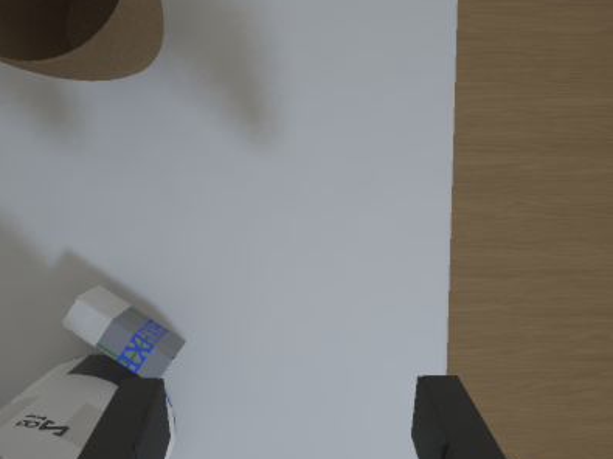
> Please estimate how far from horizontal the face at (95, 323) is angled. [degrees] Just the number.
1
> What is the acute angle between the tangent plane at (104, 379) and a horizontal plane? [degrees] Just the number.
90
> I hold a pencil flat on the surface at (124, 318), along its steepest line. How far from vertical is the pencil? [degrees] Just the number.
1
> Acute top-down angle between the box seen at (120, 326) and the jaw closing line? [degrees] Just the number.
35
